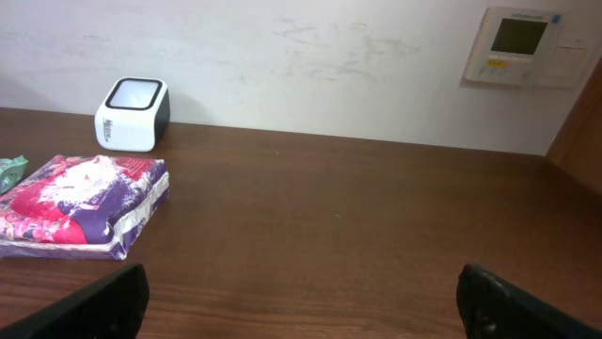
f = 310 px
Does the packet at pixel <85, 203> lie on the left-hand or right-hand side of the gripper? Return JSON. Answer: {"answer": "left"}
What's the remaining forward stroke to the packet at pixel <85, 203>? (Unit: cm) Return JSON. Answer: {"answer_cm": 17.2}
